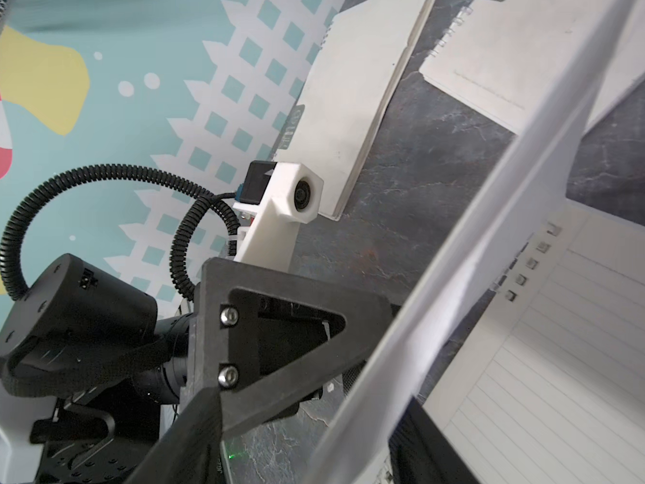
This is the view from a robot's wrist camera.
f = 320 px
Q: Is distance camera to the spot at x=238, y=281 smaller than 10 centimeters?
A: nope
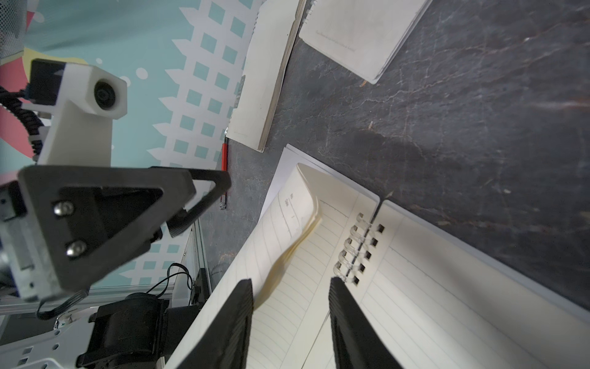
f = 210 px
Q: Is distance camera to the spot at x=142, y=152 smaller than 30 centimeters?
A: nope
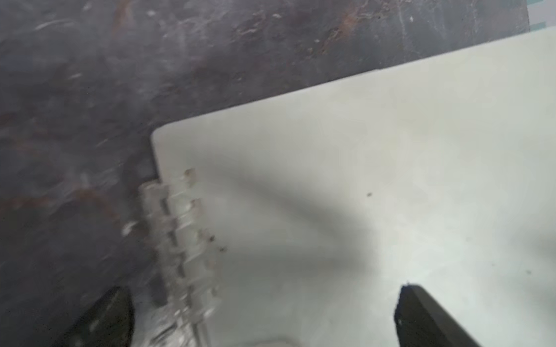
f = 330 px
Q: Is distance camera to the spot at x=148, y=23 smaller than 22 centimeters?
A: yep
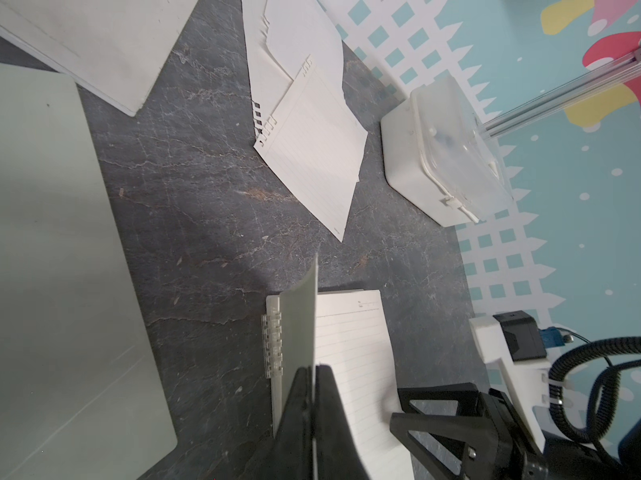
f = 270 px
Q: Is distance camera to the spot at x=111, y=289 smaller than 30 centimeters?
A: yep
